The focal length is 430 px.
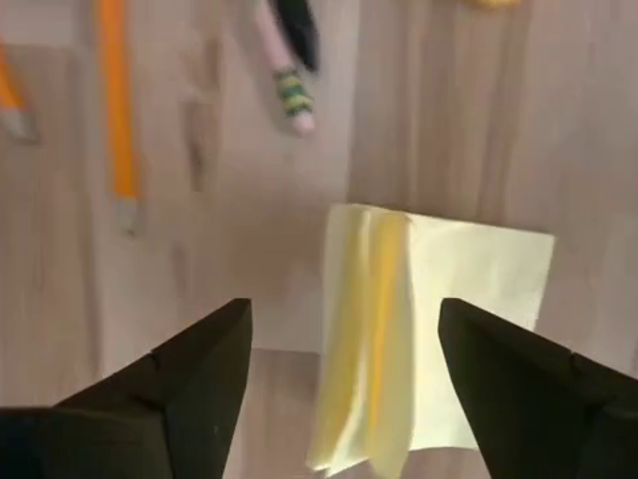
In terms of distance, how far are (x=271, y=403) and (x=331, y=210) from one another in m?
0.072

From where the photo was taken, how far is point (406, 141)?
5.35 inches

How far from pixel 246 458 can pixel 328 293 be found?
0.233 ft

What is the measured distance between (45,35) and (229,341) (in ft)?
0.391

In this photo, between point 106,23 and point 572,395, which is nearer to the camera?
point 572,395

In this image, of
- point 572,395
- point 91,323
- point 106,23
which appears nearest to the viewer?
point 572,395

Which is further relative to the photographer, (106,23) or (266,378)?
(266,378)

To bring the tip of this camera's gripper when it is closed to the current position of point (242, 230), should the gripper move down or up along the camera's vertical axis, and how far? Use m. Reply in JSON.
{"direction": "up", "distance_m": 0.022}

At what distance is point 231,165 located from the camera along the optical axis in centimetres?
13.9

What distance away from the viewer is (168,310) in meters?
0.149

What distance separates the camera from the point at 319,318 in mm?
147

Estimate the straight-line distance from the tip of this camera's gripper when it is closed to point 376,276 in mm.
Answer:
32

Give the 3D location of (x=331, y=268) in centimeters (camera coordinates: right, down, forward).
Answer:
(0.4, 0.9, 14.3)

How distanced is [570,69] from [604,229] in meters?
0.051

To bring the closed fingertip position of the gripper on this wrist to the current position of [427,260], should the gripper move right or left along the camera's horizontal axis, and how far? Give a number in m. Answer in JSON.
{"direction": "right", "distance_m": 0.026}

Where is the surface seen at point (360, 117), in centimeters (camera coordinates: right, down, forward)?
(1.3, -3.8, 13.5)

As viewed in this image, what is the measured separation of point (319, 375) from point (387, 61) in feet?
0.344

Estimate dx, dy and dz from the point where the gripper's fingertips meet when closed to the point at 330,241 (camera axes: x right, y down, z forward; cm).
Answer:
(-0.5, -1.8, 3.2)

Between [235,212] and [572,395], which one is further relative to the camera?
[235,212]

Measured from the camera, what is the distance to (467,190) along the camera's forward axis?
5.43 inches

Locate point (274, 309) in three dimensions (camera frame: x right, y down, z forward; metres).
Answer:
(-0.015, 0.024, 0.147)

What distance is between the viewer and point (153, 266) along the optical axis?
14.6 cm

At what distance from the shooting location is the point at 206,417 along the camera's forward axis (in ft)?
0.238

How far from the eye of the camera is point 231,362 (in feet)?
0.284

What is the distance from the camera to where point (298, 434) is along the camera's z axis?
0.512 feet

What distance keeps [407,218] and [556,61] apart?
6.5 centimetres

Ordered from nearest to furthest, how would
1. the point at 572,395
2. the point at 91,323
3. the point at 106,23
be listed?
1. the point at 572,395
2. the point at 106,23
3. the point at 91,323
